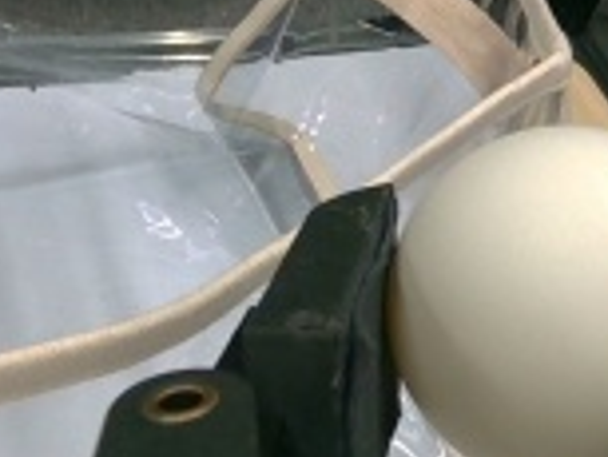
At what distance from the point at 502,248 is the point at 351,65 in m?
0.432

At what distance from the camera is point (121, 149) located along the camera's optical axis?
44.5cm

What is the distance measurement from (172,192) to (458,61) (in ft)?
0.520

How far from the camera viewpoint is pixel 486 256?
0.084m

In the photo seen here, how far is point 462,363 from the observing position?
3.32 inches

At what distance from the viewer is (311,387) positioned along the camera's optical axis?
73 mm

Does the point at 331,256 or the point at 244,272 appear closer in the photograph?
the point at 331,256

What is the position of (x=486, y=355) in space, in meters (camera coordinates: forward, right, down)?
(0.083, 0.018, 0.012)

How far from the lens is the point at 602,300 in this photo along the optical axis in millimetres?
79

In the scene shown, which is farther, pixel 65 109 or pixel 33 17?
pixel 65 109

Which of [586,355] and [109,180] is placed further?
[109,180]

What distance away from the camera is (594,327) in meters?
0.079

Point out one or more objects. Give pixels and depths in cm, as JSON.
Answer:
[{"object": "ping-pong ball", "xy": [566, 307], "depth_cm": 8.0}]

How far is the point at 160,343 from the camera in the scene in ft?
0.504

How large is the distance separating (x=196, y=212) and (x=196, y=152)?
0.123 feet

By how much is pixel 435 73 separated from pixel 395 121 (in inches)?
1.98

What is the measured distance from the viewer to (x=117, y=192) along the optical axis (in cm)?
43.3

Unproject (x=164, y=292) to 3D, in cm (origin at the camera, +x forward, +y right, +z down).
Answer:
(40.2, -5.8, 2.8)
